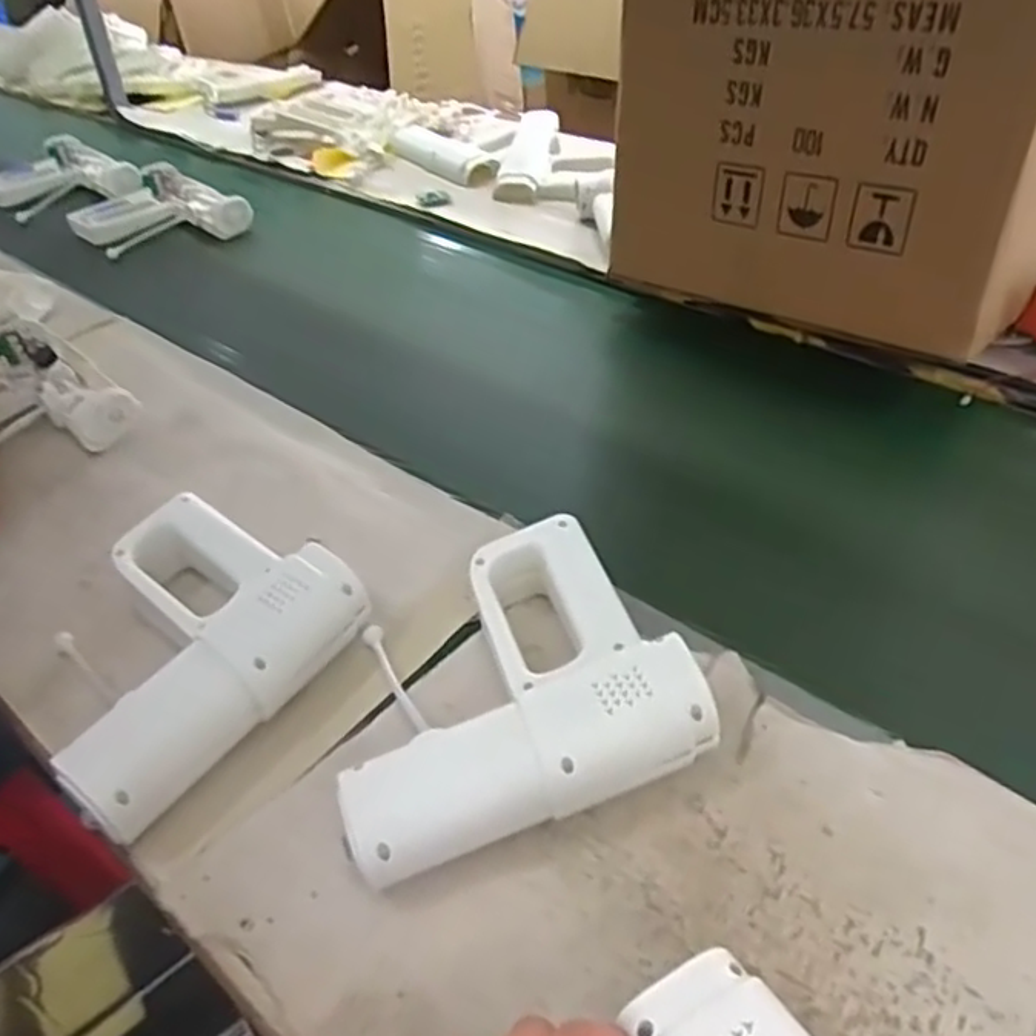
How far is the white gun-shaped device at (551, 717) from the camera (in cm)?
53.1
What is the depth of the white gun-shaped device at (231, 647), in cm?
58.2
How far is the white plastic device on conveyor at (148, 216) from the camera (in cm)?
125.8
